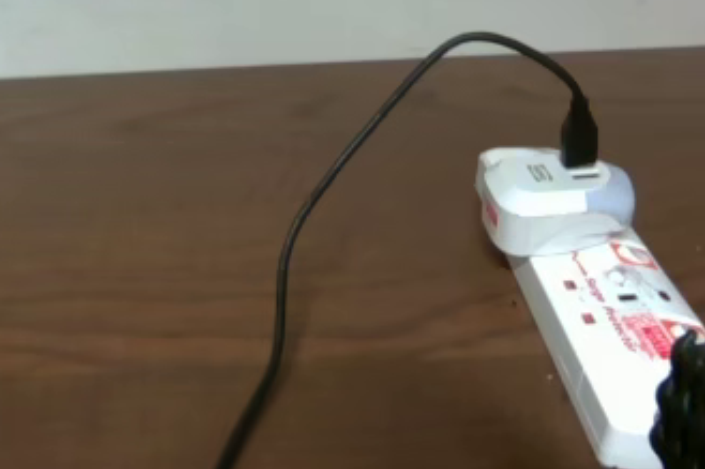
### Measure the gap from the fingertips to the white adapter block @ 613,313. (Unit: centimetres)
24.4 cm.

